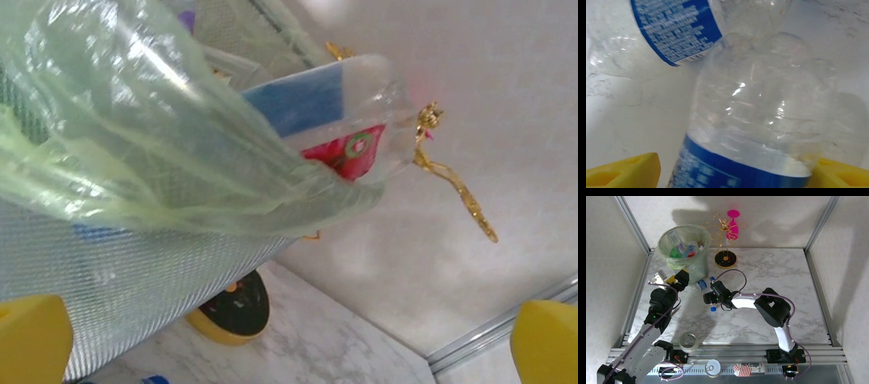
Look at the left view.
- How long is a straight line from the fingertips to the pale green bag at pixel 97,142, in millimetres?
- 95 mm.
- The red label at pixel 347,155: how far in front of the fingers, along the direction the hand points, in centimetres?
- 10.9 cm.
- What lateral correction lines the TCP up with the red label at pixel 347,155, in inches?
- 0.9 in right.
